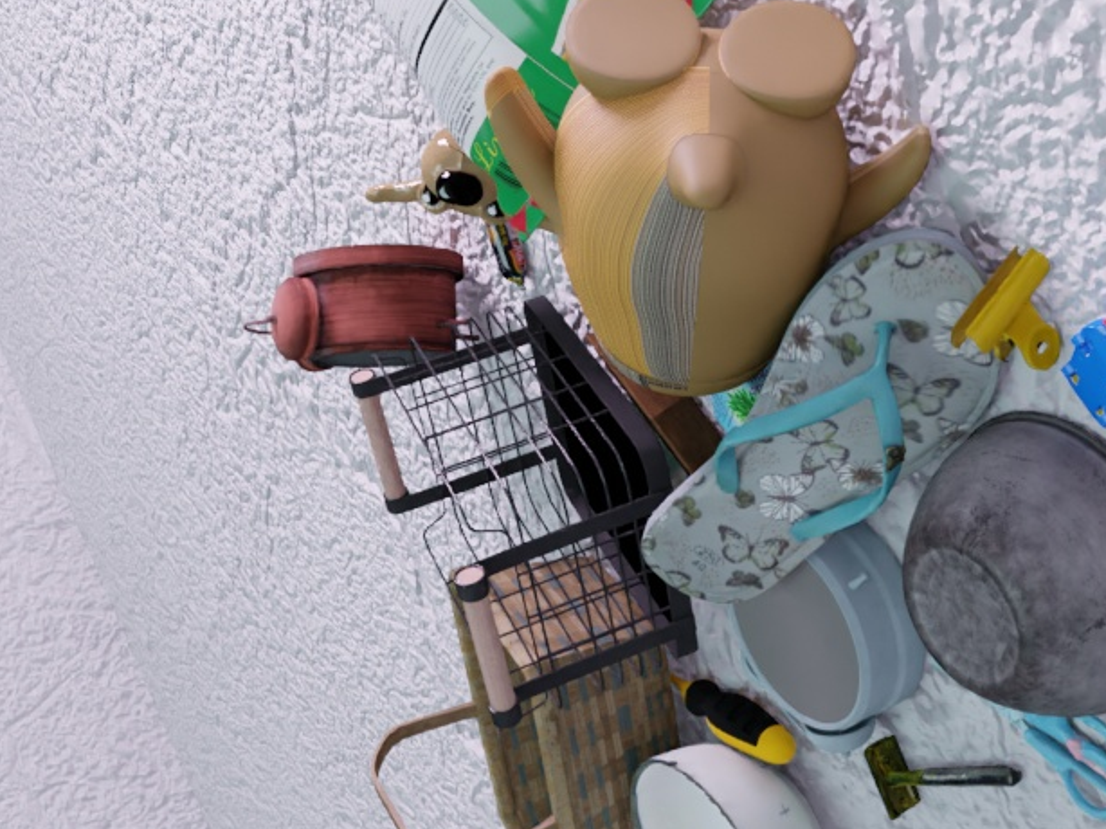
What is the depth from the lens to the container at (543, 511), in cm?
99.9
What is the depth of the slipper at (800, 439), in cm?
78.6
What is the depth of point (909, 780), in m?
0.87
